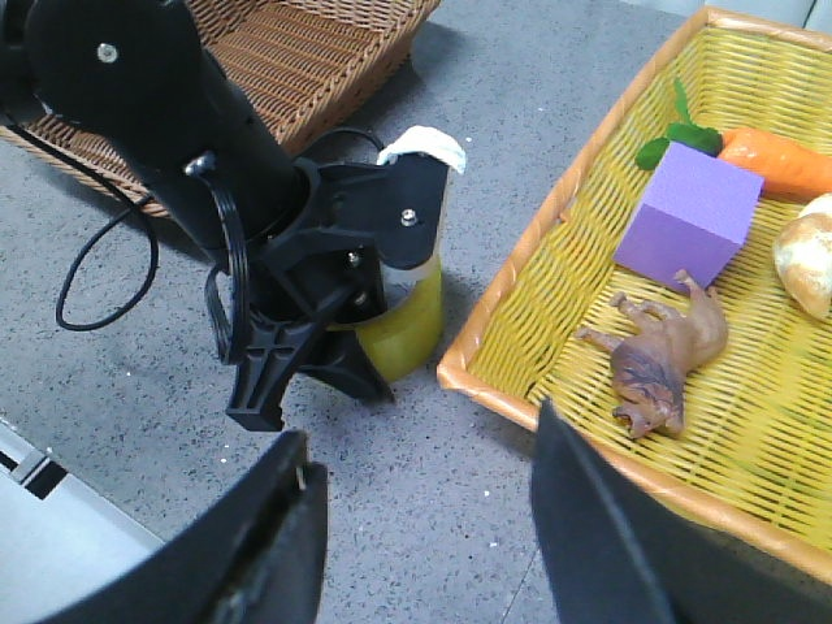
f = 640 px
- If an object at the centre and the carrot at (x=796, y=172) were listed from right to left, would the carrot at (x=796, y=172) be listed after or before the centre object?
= before
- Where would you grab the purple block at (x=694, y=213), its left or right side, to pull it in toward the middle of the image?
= left
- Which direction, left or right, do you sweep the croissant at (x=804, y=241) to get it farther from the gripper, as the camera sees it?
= right
